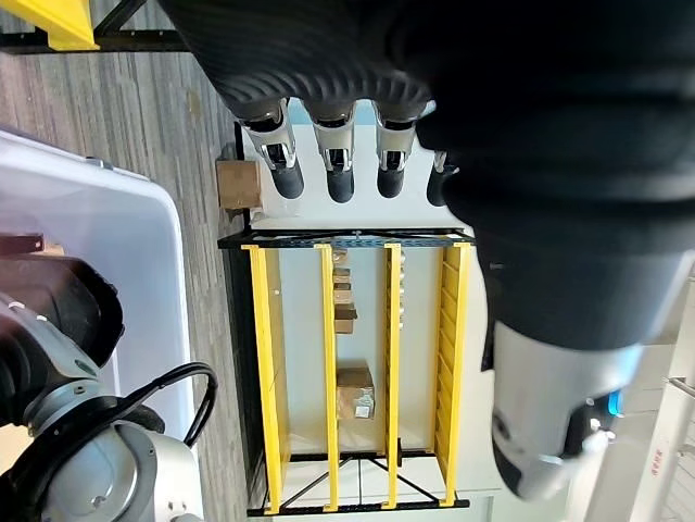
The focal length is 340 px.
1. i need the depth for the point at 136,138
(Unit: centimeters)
That's 96.8 centimeters.
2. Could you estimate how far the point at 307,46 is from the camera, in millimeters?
About 80 millimeters.
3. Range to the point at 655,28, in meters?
Roughly 0.050 meters from the viewpoint.
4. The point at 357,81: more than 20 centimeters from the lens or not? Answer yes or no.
No.
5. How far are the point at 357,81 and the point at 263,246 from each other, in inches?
Best guess: 57.6 inches.
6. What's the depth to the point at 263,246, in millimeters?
Looks like 1494 millimeters.
